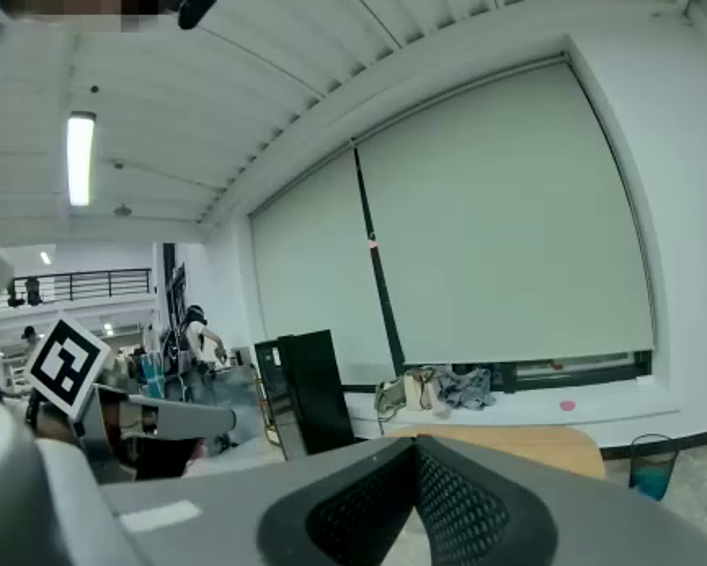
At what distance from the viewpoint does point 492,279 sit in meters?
1.30

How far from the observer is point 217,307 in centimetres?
337.4

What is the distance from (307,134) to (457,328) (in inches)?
76.65

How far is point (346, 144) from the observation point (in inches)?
79.23

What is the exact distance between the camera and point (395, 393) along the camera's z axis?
159.0 centimetres

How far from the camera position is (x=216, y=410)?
0.20m

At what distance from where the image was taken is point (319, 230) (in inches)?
88.80

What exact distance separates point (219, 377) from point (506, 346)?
266.7 centimetres

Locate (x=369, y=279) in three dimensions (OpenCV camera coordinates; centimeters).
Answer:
(12.3, -2.7, 190.4)

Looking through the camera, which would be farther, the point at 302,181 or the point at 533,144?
the point at 302,181

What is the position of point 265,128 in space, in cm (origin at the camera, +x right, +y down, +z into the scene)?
(-83.4, -138.0, 208.5)

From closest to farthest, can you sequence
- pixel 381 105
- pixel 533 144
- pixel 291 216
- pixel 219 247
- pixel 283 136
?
pixel 533 144, pixel 381 105, pixel 283 136, pixel 291 216, pixel 219 247

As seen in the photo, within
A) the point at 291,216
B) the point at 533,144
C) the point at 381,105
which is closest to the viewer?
the point at 533,144

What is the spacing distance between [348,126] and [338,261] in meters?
1.10

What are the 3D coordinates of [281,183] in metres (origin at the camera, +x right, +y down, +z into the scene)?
(-0.758, -1.019, 2.532)

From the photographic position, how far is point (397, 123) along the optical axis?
5.660ft

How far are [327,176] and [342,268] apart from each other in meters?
0.84

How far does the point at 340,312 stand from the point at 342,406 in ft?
2.65

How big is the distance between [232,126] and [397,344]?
2317 millimetres

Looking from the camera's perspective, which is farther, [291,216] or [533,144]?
[291,216]

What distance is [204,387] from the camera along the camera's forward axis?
2248 millimetres

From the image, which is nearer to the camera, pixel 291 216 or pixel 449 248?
pixel 449 248

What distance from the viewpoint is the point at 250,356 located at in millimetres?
2812
